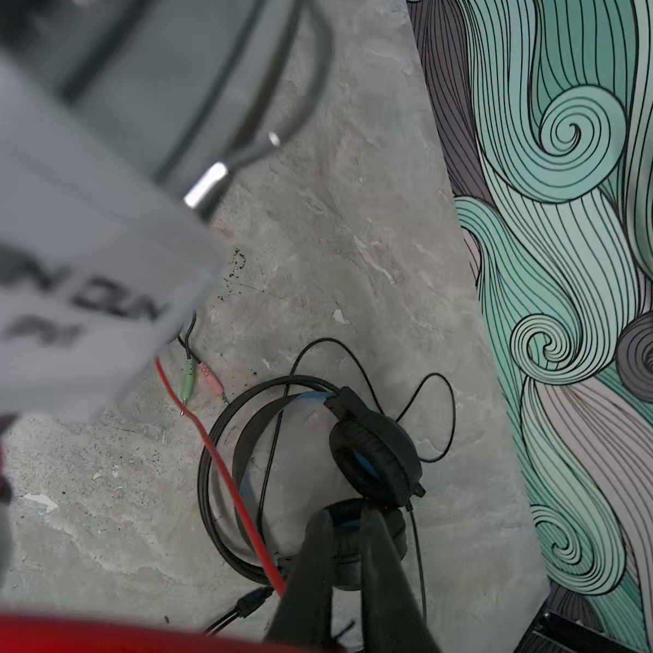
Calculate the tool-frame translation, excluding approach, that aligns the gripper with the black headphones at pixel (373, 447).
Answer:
3.0 centimetres to the right / 18.2 centimetres down
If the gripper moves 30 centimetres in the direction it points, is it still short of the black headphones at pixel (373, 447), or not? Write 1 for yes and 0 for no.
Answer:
0
